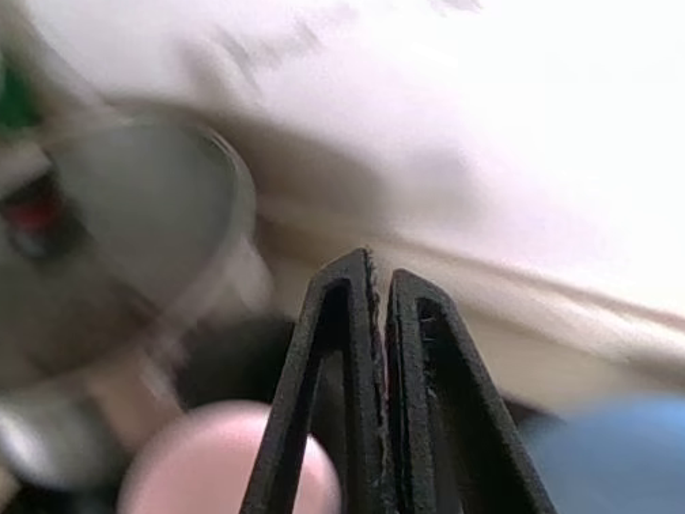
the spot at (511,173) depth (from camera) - 52.1 centimetres.
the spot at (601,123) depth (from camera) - 47.3 centimetres.
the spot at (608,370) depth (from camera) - 53.9 centimetres.
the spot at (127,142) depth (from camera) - 57.0 centimetres.
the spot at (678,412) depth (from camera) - 50.6 centimetres.
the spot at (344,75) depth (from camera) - 53.0 centimetres.
